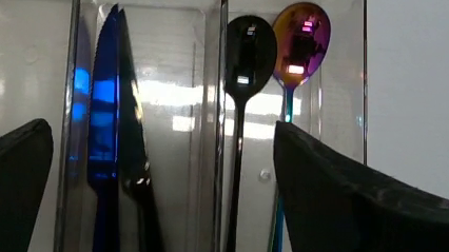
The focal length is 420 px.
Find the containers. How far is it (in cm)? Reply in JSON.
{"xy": [4, 69], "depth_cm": 27.0}
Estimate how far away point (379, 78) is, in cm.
28.2
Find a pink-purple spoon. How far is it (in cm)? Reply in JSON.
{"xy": [301, 43], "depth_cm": 25.5}
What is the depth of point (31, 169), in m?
0.129
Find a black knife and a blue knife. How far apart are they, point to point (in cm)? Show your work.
Black knife: at (137, 186), depth ≈ 26.3 cm
Blue knife: at (103, 175), depth ≈ 26.0 cm
Gap across the image ≈ 2.2 cm
Depth gap = 26.3 − 26.0 = 0.3 cm
Total distance = √(gap across the image² + depth gap²) = √(2.2² + 0.3²) = 2.2 cm
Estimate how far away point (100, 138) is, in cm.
25.9
